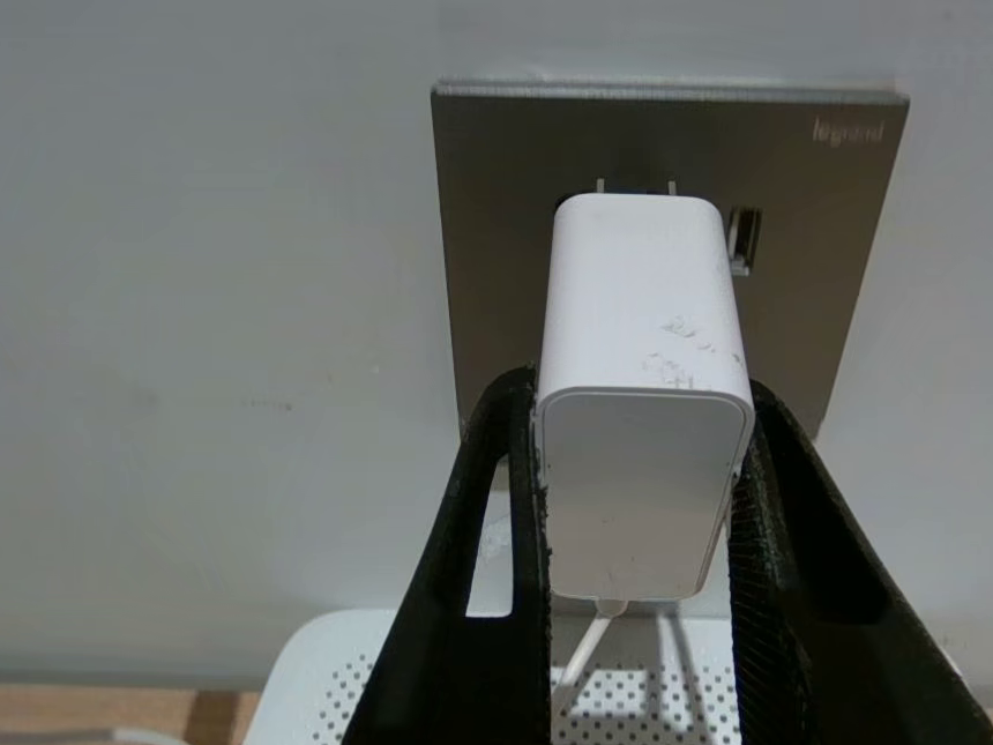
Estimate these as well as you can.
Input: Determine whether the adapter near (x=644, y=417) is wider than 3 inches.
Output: no
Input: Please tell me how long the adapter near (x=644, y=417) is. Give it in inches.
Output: 2.8 inches
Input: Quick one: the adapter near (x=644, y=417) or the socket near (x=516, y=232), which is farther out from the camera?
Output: the socket
